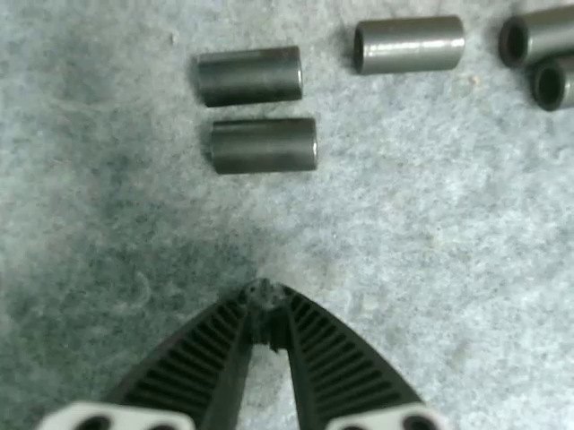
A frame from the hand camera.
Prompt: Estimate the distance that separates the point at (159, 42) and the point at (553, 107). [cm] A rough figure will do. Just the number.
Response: 14

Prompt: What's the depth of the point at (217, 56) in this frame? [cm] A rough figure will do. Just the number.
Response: 14

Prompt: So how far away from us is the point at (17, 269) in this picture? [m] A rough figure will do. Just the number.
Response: 0.13

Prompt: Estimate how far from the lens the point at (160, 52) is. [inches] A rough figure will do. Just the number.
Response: 6

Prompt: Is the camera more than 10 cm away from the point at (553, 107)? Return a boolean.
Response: true

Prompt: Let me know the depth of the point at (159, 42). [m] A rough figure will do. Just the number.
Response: 0.15

